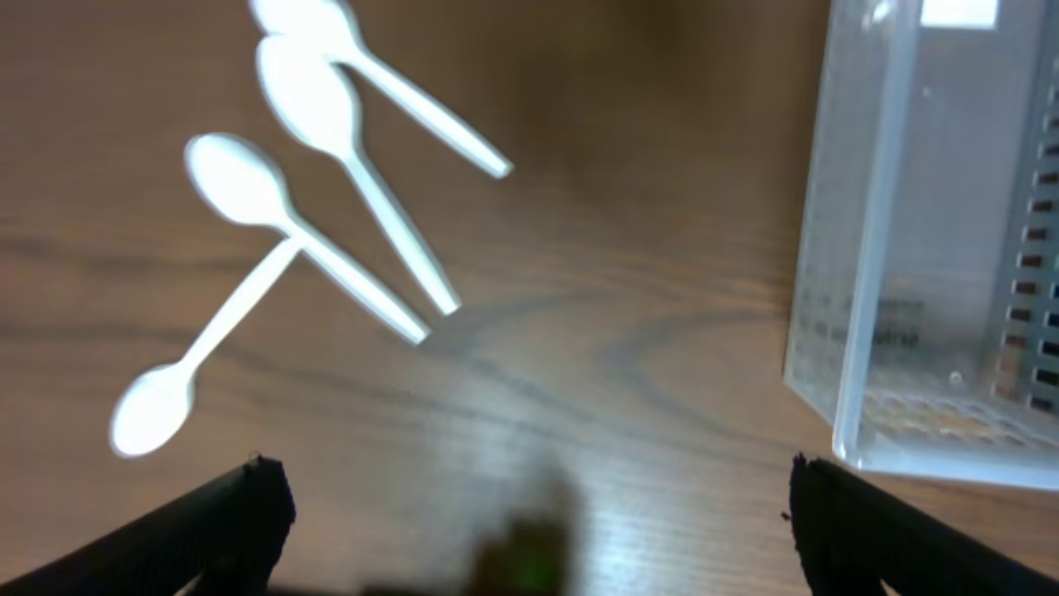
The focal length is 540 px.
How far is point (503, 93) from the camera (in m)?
0.284
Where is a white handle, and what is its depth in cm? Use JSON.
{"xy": [450, 129], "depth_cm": 28.6}
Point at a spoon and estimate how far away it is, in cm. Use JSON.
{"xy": [310, 93], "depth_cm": 28.3}
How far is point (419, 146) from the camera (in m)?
0.289
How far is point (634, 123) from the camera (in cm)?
28.2
